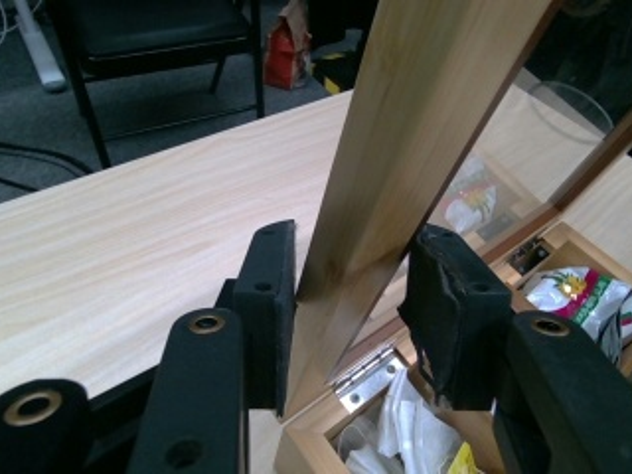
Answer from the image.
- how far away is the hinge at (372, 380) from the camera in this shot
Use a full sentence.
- Measured from the camera, the hinge at (372, 380) is 200 millimeters away.
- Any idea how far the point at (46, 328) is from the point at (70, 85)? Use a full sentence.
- Taking depth into account, the point at (46, 328) and the point at (70, 85) are 1441 millimeters apart.
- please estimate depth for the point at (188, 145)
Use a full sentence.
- From the lens, the point at (188, 145) is about 398 millimeters away.
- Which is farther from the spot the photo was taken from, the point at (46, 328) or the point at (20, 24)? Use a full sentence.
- Depth comparison of the point at (46, 328) and the point at (20, 24): the farther is the point at (20, 24).
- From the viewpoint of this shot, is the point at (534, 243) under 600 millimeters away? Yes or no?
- Yes.
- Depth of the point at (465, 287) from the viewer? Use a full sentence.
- In this image, the depth of the point at (465, 287) is roughly 76 millimeters.
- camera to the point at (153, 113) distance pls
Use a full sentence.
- Measured from the camera, the point at (153, 113) is 1399 millimeters away.
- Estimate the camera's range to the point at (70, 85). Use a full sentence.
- The distance between the lens and the point at (70, 85) is 1424 millimeters.
